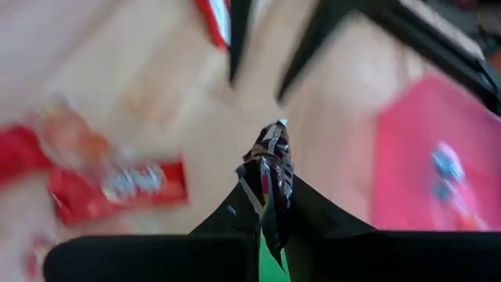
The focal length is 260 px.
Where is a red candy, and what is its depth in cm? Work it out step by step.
Position in the image: (146, 184)
Opposite edges: (116, 166), (119, 212)
Apparent span = sqrt((119 - 116)**2 + (212 - 166)**2) = 46 px
Physical span ~ 2.8 cm
Distance = focal length * physical span / apparent span = 260 * 2.8 / 46 = 15.8 cm
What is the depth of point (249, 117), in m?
0.23
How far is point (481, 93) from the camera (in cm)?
44.3
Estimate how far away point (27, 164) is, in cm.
14.3
